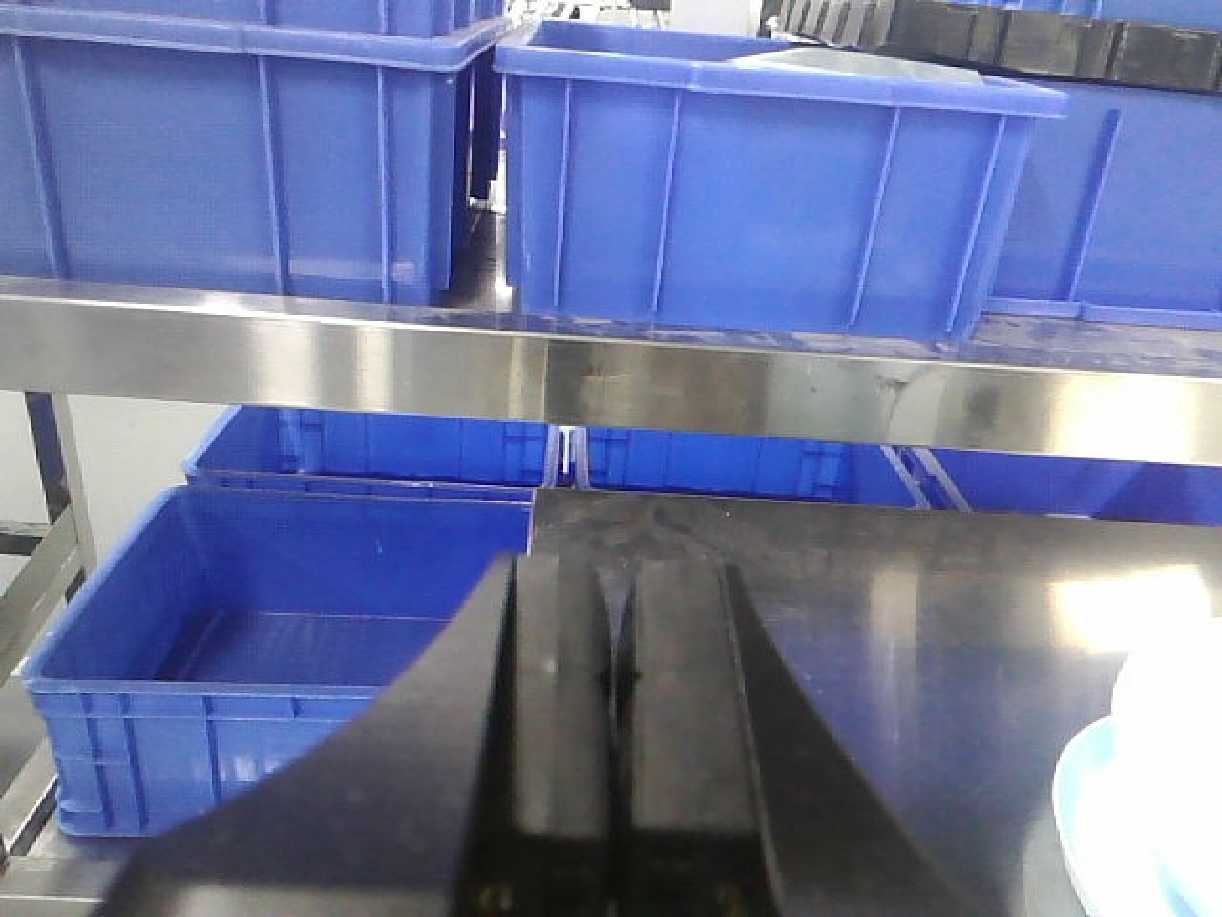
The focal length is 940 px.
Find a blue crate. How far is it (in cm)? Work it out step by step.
Position in the image: (770, 199)
Edge pixels: (510, 164), (1009, 205)
Size in pixels = √((1009 - 510)² + (205 - 164)²) = 501 px
True size ≈ 31.7 cm
Depth = focal length × true size / size in pixels = 940 × 31.7 / 501 = 59.5 cm
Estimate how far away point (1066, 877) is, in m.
0.356
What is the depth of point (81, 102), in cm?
54.8
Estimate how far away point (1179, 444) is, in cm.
59.2
